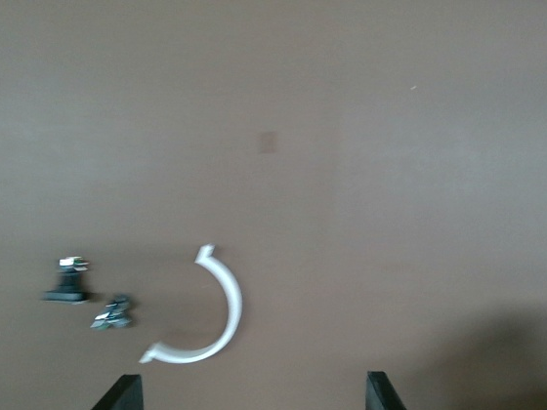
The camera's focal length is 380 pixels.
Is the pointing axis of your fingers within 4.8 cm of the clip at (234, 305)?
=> nope
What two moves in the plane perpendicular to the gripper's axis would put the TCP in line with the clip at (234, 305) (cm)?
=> left by 5.6 cm and down by 6.6 cm
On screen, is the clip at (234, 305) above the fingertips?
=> yep
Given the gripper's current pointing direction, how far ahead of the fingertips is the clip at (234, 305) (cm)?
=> approximately 37.4 cm
